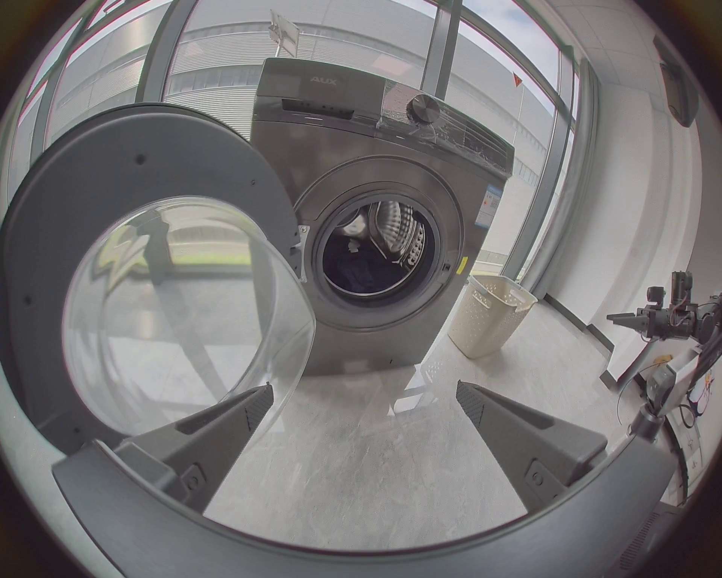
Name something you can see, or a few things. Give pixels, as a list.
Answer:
- drum (371,256)

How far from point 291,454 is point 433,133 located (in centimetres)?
83.7

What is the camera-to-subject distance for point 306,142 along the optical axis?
0.912ft

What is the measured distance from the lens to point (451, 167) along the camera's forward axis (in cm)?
35.3

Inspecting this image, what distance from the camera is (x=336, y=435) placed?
0.50 metres

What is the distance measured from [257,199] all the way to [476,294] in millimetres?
886

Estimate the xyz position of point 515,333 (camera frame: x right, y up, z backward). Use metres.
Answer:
(1.079, -0.320, -1.118)

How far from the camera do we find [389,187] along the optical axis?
363 mm

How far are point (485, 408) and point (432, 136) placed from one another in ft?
1.40

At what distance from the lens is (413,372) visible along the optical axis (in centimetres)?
75.8

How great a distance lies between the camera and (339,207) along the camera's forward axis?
36.2cm

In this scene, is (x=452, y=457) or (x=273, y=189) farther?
(x=452, y=457)

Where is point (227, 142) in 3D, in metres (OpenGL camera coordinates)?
(-0.129, 0.141, -0.137)

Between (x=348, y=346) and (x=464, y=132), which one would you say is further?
(x=348, y=346)

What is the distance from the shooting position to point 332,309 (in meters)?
0.50

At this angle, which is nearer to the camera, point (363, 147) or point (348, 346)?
point (363, 147)

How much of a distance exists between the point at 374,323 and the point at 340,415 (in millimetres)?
323

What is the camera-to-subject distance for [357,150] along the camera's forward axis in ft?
1.00
